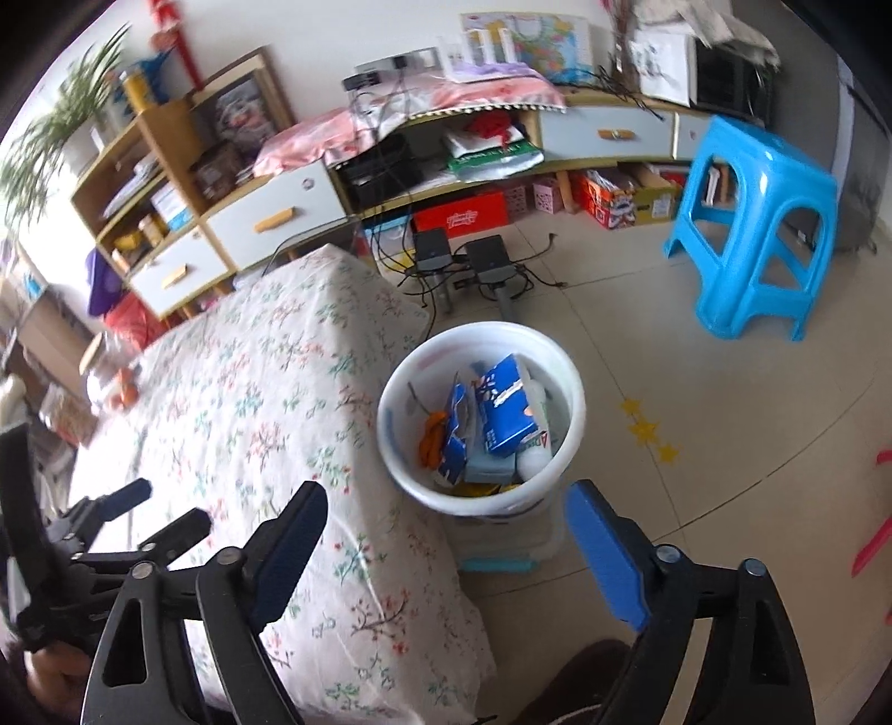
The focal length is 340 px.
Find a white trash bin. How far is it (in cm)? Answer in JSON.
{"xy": [460, 348], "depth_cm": 36.5}
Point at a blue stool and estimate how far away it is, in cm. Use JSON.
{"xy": [729, 280], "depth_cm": 52.5}
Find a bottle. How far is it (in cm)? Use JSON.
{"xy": [534, 454], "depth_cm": 32.9}
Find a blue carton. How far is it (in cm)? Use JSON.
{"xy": [506, 414], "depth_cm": 32.2}
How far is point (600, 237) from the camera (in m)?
0.873
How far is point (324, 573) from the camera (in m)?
0.227
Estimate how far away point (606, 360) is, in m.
0.650
